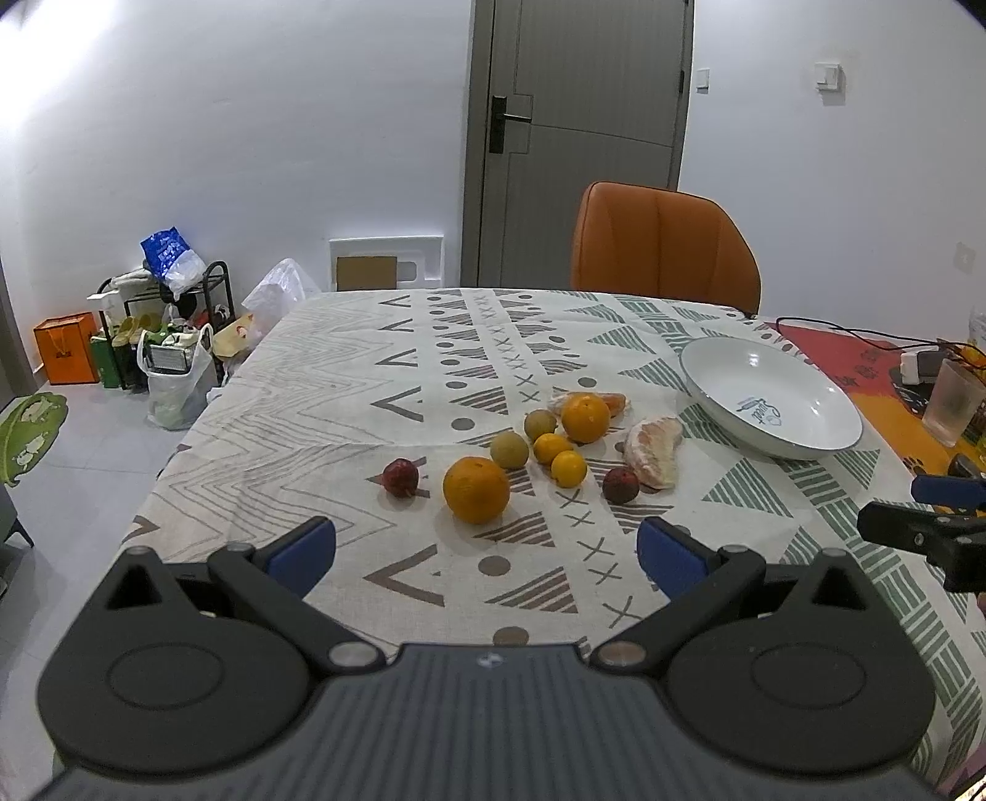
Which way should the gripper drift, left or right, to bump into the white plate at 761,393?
right
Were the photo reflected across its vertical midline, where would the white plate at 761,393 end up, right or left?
left
